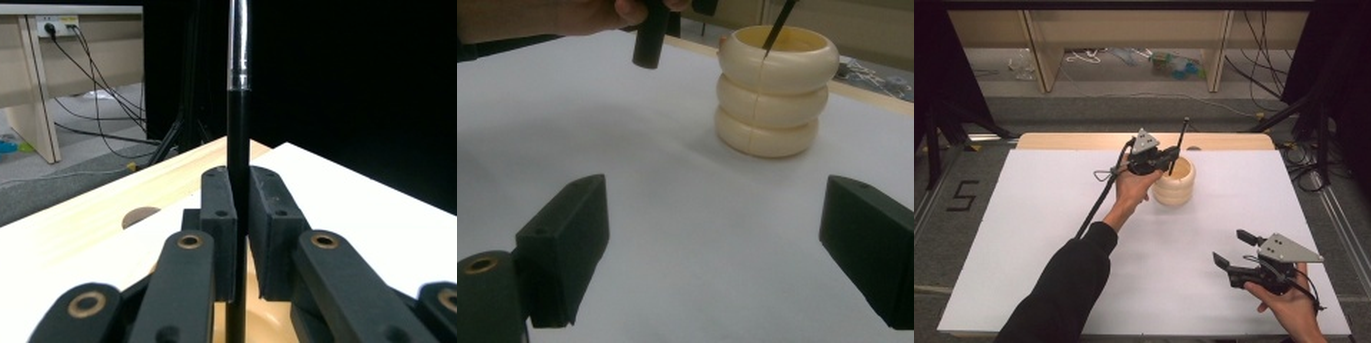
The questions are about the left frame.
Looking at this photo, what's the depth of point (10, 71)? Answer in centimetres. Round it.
124 cm.
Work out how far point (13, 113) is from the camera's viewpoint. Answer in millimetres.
1703 mm.
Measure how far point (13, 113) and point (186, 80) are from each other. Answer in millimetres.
1158 mm.
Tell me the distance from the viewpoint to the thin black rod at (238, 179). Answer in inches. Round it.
4 in.
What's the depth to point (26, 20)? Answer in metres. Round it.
1.19 m.
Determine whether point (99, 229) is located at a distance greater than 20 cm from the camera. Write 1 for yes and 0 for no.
1
